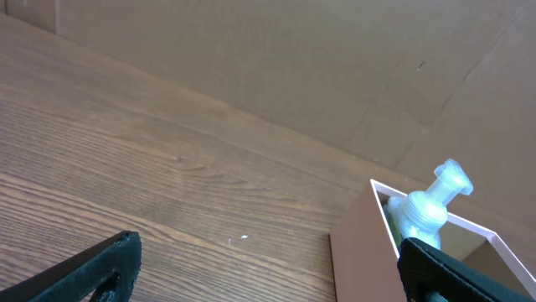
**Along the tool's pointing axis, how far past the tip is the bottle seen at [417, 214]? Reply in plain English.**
The forward offset of the bottle seen at [417, 214] from the gripper's fingertips along the gripper's pointing direction is 0.148 meters.

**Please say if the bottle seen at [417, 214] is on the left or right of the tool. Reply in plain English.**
Relative to my fingers, the bottle seen at [417, 214] is on my right.

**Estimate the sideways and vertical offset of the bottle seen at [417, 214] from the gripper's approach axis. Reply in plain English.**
In the end effector's frame, pointing the fingers straight at the bottle seen at [417, 214] calls for a shift of 0.151 meters right and 0.105 meters down.

